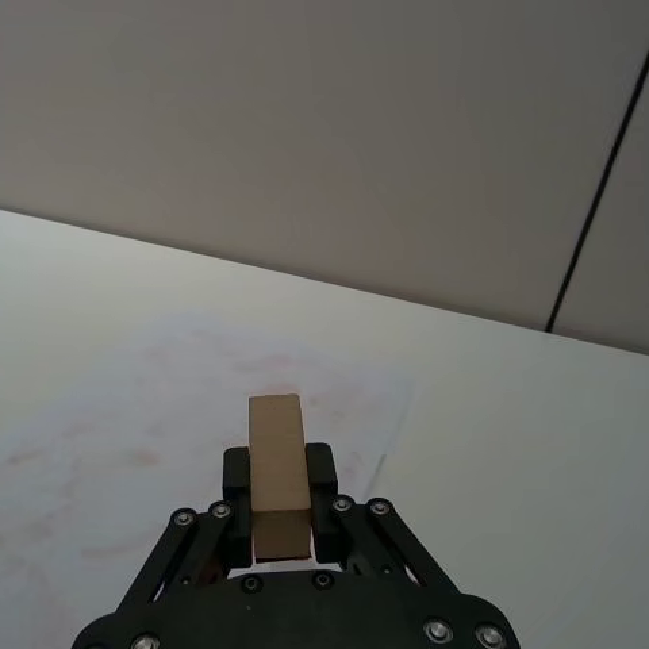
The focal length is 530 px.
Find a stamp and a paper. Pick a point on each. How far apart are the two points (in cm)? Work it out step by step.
Stamp: pixel (279, 467), depth ≈ 16.7 cm
Paper: pixel (103, 445), depth ≈ 31.0 cm
Gap across the image ≈ 10.1 cm
Depth gap = 31.0 - 16.7 = 14.3 cm
Distance = √(gap across the image² + depth gap²) = √(10.1² + 14.3²) = 17.5 cm
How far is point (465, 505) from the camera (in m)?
0.280
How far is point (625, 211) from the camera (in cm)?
35.7
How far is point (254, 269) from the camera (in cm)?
49.4
